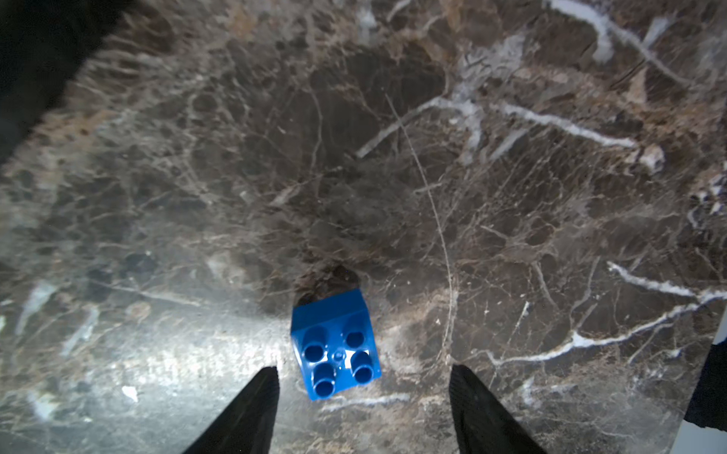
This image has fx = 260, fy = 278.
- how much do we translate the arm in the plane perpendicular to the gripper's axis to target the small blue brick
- Left by 0.012 metres, up by 0.010 metres.
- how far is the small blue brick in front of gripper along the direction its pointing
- 0.011 metres.
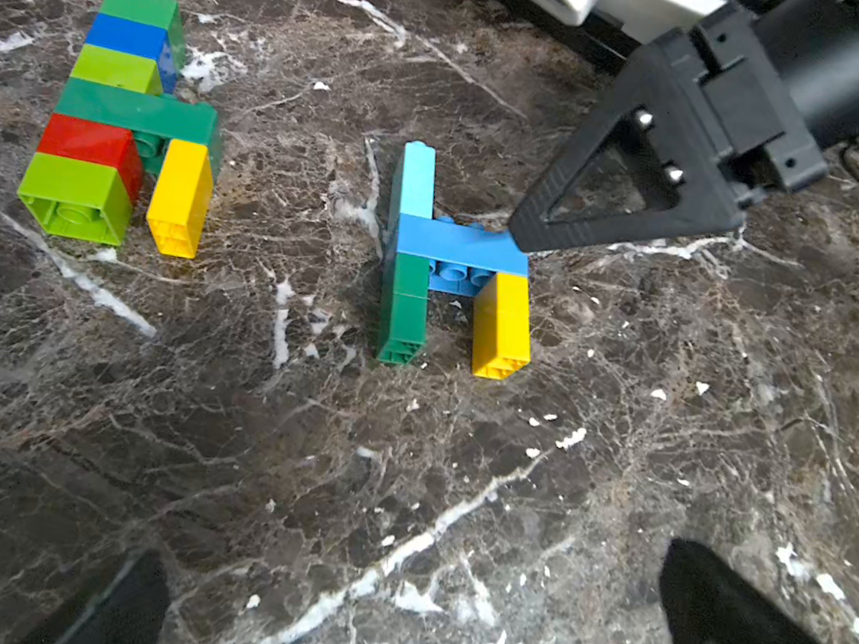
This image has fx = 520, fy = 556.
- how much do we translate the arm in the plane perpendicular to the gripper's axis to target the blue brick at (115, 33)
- Left by 0.135 metres, up by 0.073 metres.
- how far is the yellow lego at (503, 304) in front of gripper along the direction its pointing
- 0.139 metres.
